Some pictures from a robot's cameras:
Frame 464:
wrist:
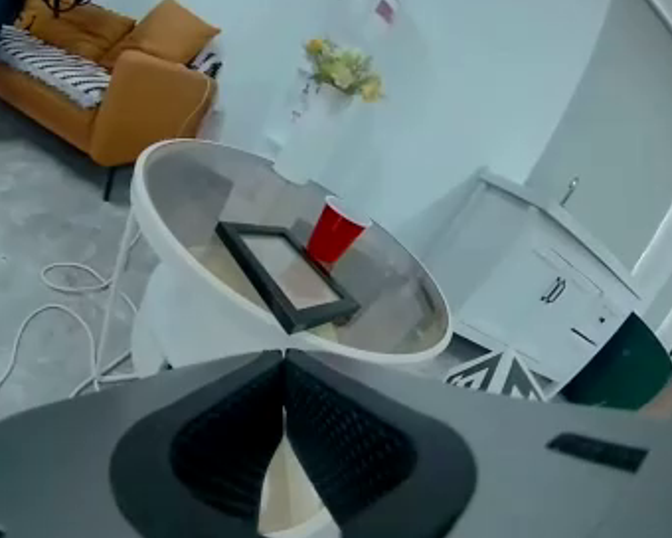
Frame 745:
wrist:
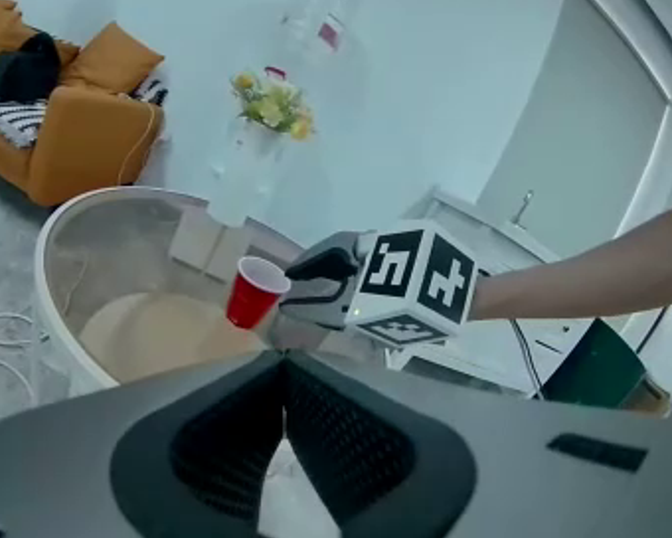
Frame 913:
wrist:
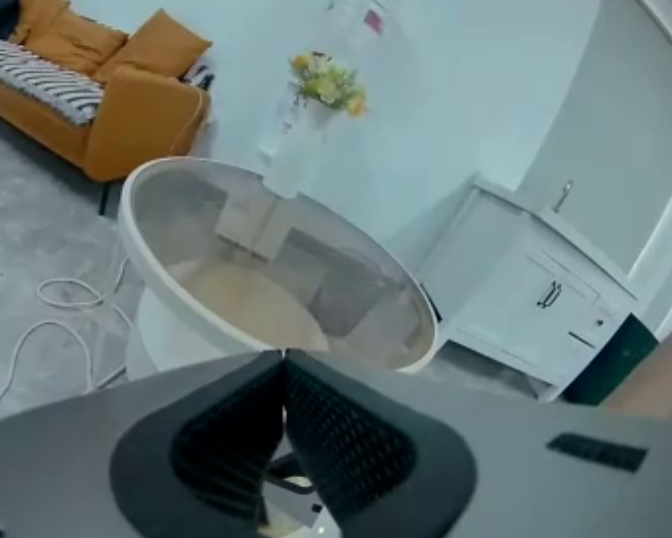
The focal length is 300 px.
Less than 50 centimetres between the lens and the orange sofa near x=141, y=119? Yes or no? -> no
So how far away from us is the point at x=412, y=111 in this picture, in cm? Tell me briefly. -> The scene depth at the point at x=412, y=111 is 127.8 centimetres.
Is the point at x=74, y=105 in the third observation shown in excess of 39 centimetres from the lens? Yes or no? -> yes
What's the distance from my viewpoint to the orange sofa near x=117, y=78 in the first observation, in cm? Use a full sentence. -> The scene depth at the orange sofa near x=117, y=78 in the first observation is 61.2 centimetres.
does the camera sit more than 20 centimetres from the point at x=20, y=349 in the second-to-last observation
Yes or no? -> yes
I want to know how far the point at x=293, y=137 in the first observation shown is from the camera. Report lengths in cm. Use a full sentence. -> The camera's distance to the point at x=293, y=137 in the first observation shown comes out to 62.8 centimetres.
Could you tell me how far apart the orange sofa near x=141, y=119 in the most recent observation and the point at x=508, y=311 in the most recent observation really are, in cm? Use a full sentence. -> Measured in 3D, the distance from the orange sofa near x=141, y=119 in the most recent observation to the point at x=508, y=311 in the most recent observation is 162.3 centimetres.
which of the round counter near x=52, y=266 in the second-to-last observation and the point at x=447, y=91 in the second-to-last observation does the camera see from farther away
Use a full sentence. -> Of the pair the round counter near x=52, y=266 in the second-to-last observation and the point at x=447, y=91 in the second-to-last observation, the one farther out is the point at x=447, y=91 in the second-to-last observation.
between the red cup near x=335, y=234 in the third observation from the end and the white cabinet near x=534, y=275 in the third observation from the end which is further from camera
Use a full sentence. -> Comparing the white cabinet near x=534, y=275 in the third observation from the end and the red cup near x=335, y=234 in the third observation from the end, the more distant object is the white cabinet.
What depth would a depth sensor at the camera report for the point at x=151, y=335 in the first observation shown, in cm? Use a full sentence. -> Relative to the camera, the point at x=151, y=335 in the first observation shown sits at a depth of 45.6 centimetres.
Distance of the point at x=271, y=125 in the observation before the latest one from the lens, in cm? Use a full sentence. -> In camera coordinates, the point at x=271, y=125 in the observation before the latest one has a depth of 52.8 centimetres.
